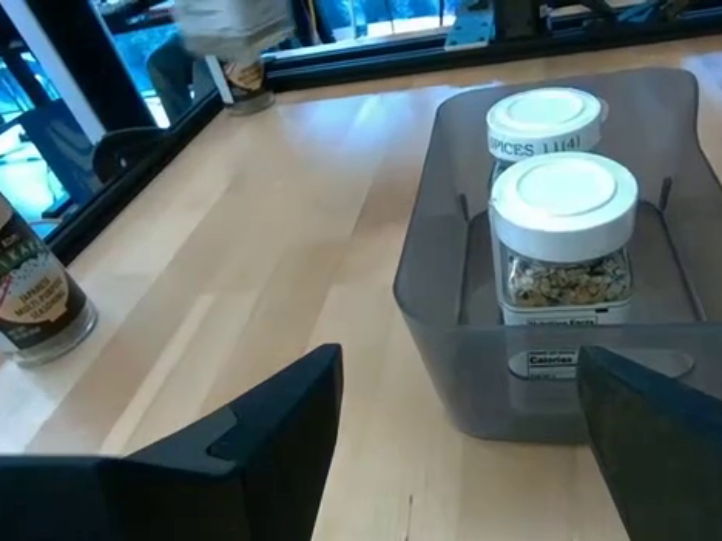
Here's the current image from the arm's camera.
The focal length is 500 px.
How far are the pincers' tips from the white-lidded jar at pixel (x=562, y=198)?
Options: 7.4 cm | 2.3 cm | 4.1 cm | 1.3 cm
7.4 cm
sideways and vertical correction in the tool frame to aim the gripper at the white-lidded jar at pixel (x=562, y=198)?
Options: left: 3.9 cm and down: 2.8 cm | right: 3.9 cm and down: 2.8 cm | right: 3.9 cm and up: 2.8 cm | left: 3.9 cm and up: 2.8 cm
right: 3.9 cm and up: 2.8 cm
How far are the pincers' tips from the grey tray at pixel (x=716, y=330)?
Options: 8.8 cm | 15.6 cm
8.8 cm
